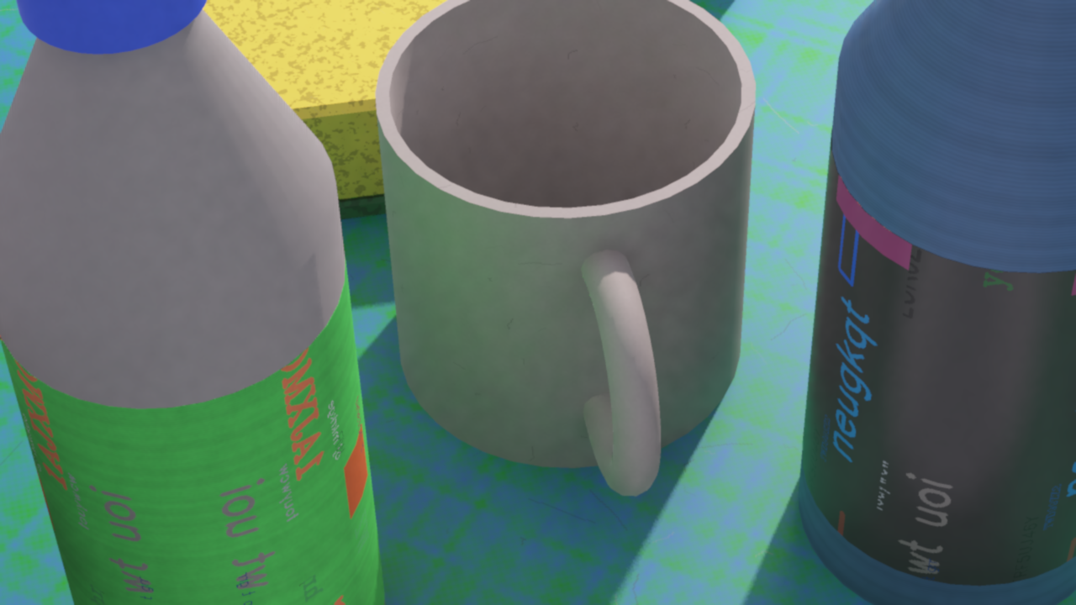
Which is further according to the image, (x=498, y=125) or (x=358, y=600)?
(x=498, y=125)

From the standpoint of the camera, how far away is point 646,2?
51.1 centimetres

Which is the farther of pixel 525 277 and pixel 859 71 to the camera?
pixel 525 277

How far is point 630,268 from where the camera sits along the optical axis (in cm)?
46.2

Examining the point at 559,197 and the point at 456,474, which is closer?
the point at 456,474

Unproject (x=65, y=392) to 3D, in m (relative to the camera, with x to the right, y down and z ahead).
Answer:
(-0.080, 0.015, 0.378)

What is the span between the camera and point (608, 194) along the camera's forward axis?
0.56 meters

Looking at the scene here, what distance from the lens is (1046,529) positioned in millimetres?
457

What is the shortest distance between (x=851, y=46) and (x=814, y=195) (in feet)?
0.53

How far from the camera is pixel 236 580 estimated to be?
411 mm

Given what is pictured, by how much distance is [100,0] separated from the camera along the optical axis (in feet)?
1.10

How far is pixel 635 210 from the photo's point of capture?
0.46m

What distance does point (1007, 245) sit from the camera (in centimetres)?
39.8

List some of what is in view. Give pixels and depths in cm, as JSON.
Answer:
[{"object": "mug", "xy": [557, 270], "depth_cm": 46.7}]

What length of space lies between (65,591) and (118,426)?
123mm

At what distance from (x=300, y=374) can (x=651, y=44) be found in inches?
6.47

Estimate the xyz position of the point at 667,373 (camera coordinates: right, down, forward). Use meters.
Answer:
(0.029, 0.016, 0.498)

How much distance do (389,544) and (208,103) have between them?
166mm
